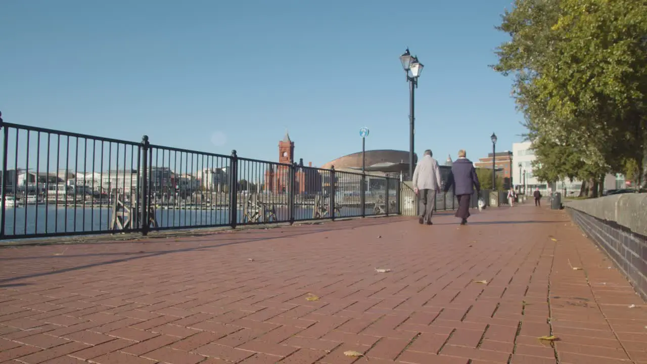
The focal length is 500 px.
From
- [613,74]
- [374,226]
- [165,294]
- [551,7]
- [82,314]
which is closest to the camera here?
[82,314]

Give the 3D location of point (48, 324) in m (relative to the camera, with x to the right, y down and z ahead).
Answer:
(-1.62, 0.84, 2.96)

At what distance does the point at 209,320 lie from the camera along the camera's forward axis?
3072mm

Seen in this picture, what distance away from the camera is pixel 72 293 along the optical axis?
12.5 ft

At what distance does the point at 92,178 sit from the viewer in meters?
7.34

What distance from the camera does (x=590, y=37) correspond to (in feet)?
47.2

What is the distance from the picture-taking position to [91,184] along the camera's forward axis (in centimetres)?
737

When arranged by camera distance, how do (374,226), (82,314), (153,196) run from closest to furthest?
(82,314), (153,196), (374,226)

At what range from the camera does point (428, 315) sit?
3215mm

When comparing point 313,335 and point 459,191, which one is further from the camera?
point 459,191

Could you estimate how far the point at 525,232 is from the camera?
10.1 meters

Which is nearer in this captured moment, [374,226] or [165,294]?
[165,294]

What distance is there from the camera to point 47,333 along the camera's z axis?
2795mm

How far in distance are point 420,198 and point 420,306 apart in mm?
8996

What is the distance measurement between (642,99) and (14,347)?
17.8m

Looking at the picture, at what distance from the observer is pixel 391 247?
7191 mm

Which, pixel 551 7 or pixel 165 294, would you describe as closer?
pixel 165 294

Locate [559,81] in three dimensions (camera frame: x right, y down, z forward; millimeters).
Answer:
(7038, -3003, 14969)

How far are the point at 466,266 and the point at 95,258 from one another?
4.10m

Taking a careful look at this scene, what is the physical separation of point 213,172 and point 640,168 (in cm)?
2060

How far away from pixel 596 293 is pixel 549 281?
0.54 meters

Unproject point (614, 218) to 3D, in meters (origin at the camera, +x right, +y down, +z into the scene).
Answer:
(2.35, 0.29, 4.05)

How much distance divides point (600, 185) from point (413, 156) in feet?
103
